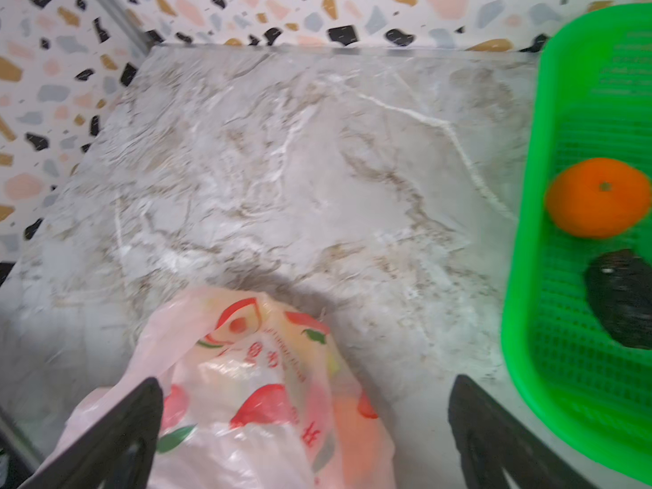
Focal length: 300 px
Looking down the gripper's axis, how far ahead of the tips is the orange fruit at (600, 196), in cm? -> 19.3 centimetres.
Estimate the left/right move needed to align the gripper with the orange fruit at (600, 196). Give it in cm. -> Right 26.6 centimetres.
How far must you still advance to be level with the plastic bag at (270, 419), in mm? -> 76 millimetres.
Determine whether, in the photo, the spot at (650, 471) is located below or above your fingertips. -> Below.
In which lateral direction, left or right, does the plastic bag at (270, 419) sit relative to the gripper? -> Left.
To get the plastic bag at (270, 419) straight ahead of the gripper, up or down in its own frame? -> Down.
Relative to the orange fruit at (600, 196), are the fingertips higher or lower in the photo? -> Lower.
